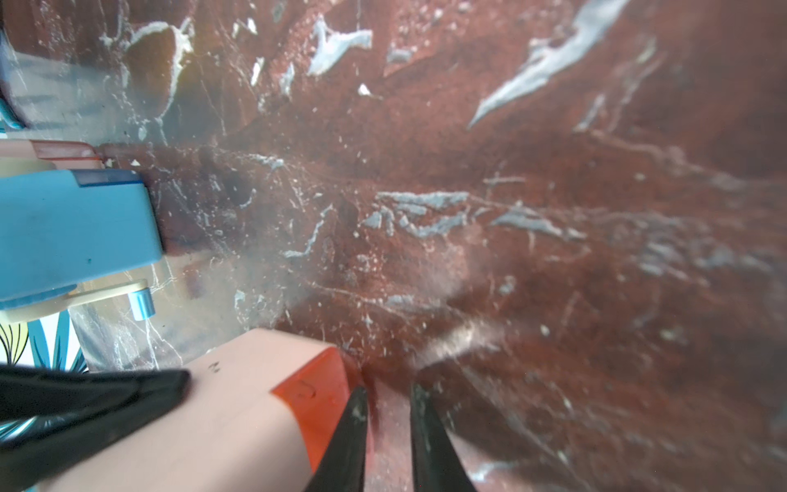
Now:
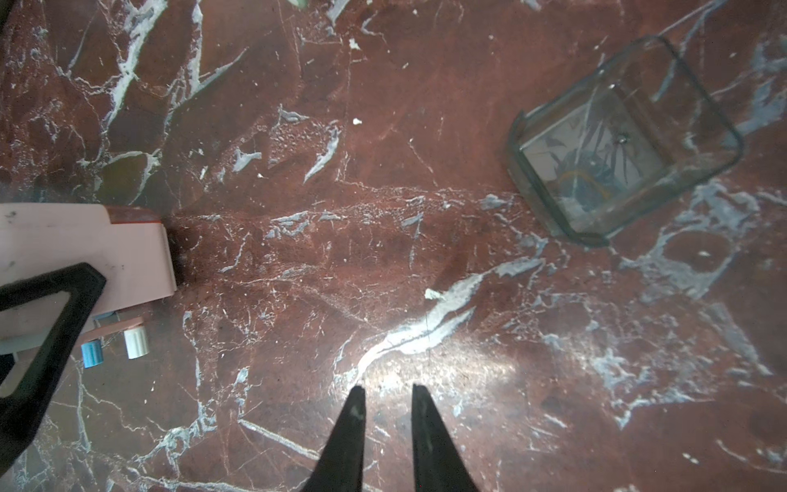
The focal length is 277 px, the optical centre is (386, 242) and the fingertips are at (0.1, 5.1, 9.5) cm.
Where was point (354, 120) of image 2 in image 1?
out of view
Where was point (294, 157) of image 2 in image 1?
[457, 48]
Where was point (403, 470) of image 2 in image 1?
out of view
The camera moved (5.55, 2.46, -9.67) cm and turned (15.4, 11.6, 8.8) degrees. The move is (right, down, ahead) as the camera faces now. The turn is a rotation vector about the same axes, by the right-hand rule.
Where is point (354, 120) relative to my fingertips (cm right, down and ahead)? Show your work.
In image 1: out of view, so can't triangulate
Depth ≈ 16.1 cm
Right of the camera ≈ -1.9 cm
Down from the camera ≈ -6.6 cm
Offset = (right, down, depth) − fingertips = (-1.9, -6.6, 16.1) − (0.1, 5.1, 9.5) = (-2.0, -11.7, 6.6) cm
Between the fingers? no
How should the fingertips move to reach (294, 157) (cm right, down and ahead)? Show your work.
In image 1: (457, 48)
Lens distortion: small
With the camera's turn undone = (457, 48) rotated by (-15.4, -11.6, -8.8) degrees = (373, 143)
Disparity in x = 373 − 294 = 79 px
Pixels from centre = 373 − 386 = -13 px
Depth = (focal length × move right − pixels from centre × move ahead) ÷ disparity = (277 × 5.55 − (-13) × (-9.67)) ÷ 79 = (1537.35 − 125.71) ÷ 79 = 1411.64 ÷ 79 = 17.9 cm
Right of the camera ≈ -6.0 cm
Down from the camera ≈ -5.1 cm
Offset = (right, down, depth) − fingertips = (-6.0, -5.1, 17.9) − (0.1, 5.1, 9.5) = (-6.1, -10.2, 8.4) cm
Between the fingers? no
